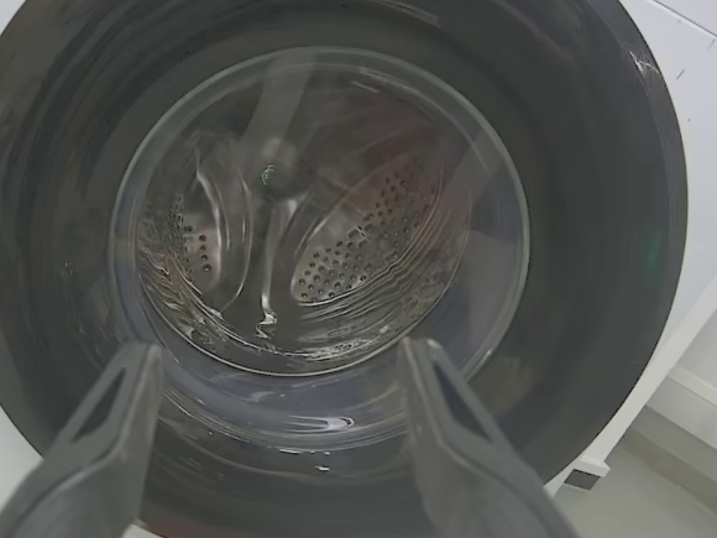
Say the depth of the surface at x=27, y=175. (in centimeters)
37 cm
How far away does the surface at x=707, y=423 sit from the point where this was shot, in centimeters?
188 cm
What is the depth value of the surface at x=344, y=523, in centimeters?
49 cm
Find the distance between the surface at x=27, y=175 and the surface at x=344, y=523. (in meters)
0.35 m
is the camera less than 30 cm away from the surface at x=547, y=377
no
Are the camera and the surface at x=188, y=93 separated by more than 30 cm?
yes
